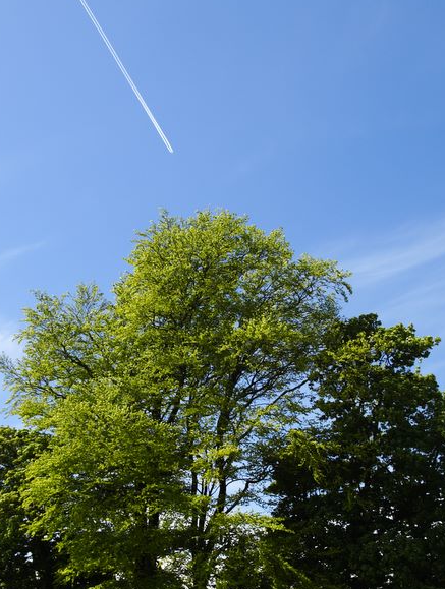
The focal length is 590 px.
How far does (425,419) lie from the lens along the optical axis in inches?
1074

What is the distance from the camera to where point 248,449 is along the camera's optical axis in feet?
83.7

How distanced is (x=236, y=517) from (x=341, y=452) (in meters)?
7.65

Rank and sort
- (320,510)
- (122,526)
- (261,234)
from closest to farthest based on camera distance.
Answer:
1. (122,526)
2. (320,510)
3. (261,234)

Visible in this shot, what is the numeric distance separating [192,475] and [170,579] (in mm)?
4622

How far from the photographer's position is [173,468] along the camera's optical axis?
2351cm

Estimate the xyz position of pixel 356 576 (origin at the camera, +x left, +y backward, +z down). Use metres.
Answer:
(-5.96, -25.36, 12.53)

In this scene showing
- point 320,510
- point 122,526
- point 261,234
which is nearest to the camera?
point 122,526

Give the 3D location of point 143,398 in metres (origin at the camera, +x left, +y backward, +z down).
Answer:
(3.42, -25.30, 4.51)

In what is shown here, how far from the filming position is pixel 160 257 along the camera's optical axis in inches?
1152

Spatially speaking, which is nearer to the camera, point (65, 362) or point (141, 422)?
point (141, 422)

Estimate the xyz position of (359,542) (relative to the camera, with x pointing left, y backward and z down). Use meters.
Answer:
(-6.03, -25.12, 10.91)

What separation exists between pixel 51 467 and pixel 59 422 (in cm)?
180

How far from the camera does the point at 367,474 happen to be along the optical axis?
26.9 metres

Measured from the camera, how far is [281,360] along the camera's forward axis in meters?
28.8

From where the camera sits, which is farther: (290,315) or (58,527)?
(290,315)

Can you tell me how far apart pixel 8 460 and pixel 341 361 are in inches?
735

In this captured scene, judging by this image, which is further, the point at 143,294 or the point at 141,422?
the point at 143,294

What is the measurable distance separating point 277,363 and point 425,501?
30.1 ft

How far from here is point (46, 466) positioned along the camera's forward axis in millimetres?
22847

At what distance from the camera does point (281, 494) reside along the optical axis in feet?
94.8

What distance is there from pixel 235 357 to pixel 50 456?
361 inches

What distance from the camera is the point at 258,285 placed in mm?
29605
